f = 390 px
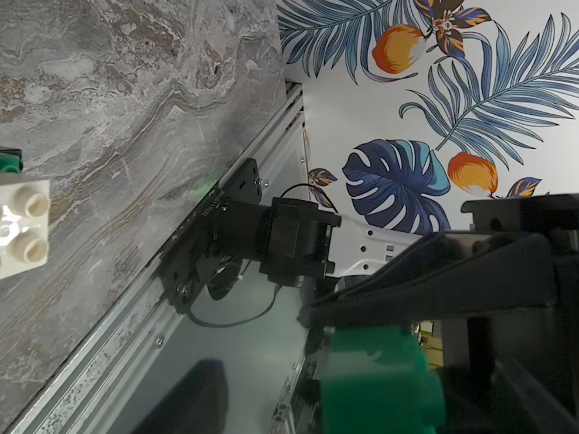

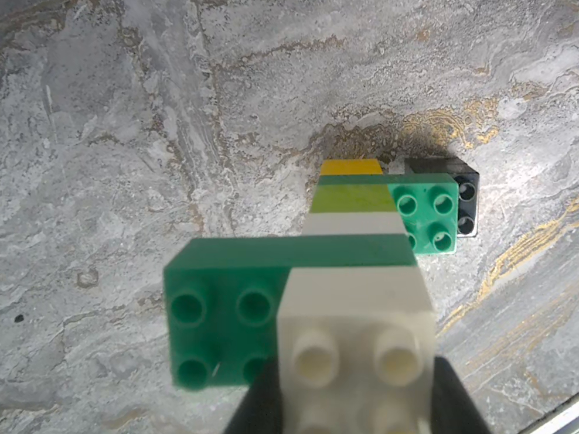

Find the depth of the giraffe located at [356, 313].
About 80 mm
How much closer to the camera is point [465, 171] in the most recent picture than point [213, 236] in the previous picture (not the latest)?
297 mm
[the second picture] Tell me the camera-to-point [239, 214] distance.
About 241 mm
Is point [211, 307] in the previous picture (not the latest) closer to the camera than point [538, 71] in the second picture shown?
No
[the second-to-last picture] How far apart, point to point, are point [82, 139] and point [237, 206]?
About 211 mm
